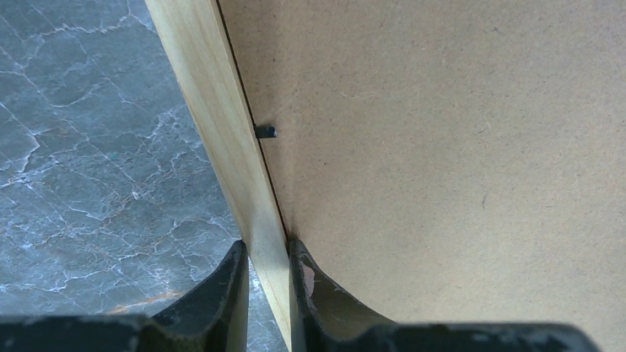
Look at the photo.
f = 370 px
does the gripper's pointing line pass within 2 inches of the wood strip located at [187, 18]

No

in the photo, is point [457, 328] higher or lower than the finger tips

Lower

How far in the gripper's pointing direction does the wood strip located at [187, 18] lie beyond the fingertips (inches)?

0.6 inches

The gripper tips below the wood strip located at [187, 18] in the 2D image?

Yes

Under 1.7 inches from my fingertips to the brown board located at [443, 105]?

No

